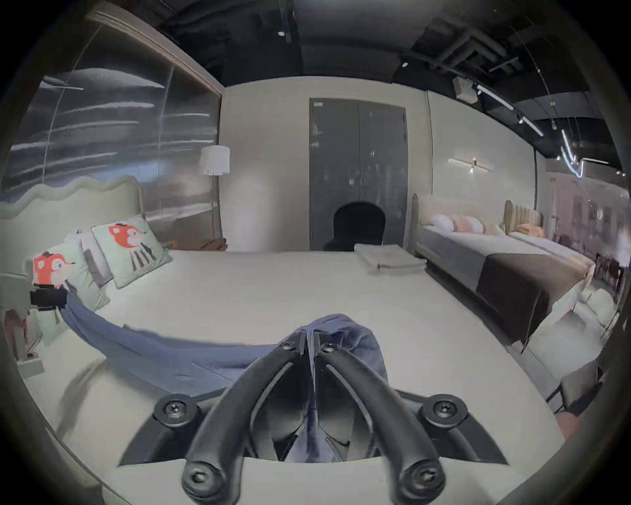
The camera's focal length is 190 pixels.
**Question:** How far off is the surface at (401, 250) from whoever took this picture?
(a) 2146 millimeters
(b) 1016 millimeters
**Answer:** (b) 1016 millimeters

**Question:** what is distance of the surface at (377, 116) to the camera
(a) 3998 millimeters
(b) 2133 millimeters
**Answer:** (b) 2133 millimeters

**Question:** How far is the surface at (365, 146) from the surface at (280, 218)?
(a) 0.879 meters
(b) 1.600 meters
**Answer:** (b) 1.600 meters

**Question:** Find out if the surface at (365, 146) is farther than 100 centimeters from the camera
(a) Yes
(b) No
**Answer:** (a) Yes

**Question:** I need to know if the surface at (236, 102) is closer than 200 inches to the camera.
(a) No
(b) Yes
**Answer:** (b) Yes

